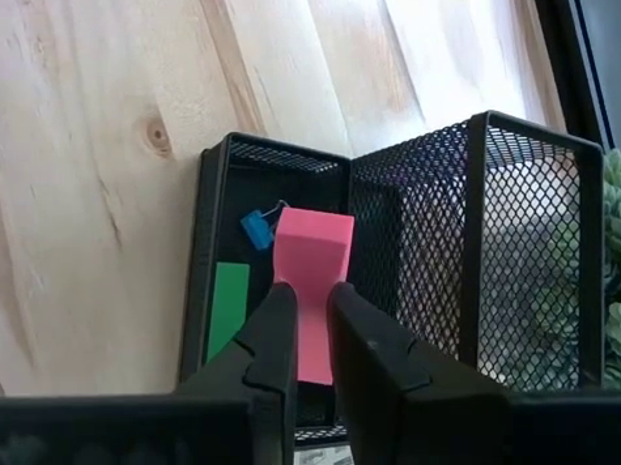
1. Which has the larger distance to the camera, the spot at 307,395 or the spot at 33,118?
spot at 307,395
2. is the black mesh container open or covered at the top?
it's open at the top.
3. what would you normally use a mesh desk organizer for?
it's for keeping pens, clips and other small desk supplies tidy.
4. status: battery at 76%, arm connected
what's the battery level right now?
the battery is at 76%.
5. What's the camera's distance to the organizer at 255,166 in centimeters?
18
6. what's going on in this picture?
a dark two-fingered gripper is at a pink block over a black mesh organizer on a light wooden surface.
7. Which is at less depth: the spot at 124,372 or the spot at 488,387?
spot at 488,387
